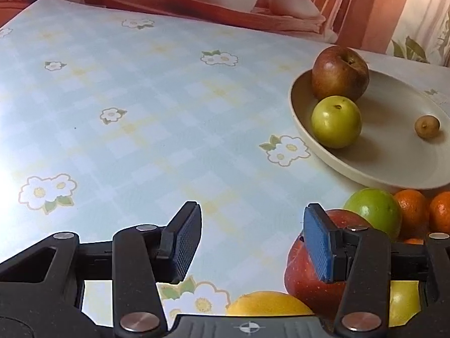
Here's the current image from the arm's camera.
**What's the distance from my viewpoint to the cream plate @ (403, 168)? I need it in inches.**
13.4 in

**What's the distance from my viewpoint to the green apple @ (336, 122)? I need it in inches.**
12.7 in

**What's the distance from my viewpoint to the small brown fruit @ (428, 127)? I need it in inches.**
14.7 in

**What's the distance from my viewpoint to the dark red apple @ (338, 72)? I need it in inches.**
14.2 in

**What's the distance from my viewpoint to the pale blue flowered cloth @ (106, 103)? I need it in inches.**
13.4 in

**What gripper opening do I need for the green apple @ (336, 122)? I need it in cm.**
4.7 cm

